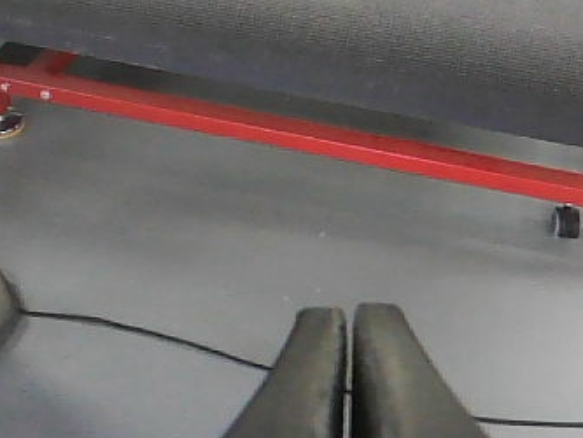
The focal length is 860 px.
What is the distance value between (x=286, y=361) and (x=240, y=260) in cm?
136.9

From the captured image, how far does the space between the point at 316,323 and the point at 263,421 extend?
1.15 inches

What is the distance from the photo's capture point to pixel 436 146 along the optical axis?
4.576 ft

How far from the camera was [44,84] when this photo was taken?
156.3 cm

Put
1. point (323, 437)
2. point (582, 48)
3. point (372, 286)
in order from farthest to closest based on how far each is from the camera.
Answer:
point (372, 286) → point (582, 48) → point (323, 437)

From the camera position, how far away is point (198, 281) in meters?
1.434

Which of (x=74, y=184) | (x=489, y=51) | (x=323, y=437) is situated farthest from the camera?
(x=74, y=184)

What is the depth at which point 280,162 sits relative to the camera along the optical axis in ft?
5.352

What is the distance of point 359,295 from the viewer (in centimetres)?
141.2

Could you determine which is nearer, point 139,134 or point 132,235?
point 132,235

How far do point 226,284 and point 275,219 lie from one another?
0.165 metres

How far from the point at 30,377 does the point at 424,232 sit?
67.6 centimetres

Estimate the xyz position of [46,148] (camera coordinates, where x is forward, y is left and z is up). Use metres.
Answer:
(1.664, 0.462, 0.135)

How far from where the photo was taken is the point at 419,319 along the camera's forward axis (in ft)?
4.034

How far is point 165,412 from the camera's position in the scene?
126.6 centimetres

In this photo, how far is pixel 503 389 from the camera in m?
1.159

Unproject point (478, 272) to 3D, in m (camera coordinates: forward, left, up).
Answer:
(1.291, -0.284, -0.082)

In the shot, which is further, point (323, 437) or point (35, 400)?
point (35, 400)

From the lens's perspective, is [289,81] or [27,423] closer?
[289,81]

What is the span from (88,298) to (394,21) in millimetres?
949

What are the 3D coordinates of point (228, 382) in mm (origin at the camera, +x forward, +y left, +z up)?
(1298, 90, -241)

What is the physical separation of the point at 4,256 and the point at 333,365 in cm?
145.8

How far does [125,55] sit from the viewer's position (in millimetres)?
638
